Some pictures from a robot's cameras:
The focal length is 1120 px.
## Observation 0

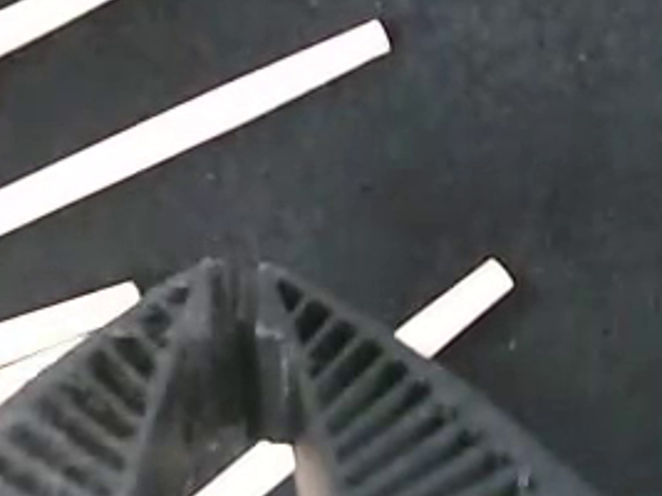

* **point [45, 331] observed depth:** 15.5 cm
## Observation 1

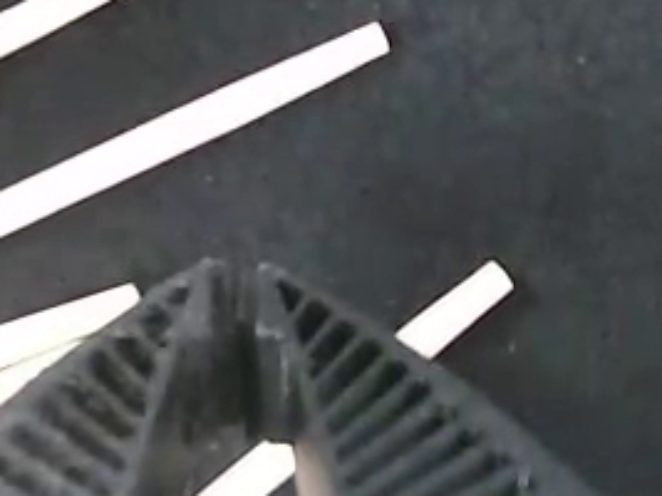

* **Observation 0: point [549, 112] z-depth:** 15.2 cm
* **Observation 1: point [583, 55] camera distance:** 15.2 cm
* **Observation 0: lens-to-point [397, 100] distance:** 15.4 cm
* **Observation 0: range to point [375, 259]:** 15.2 cm
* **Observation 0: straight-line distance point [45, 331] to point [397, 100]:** 5.8 cm
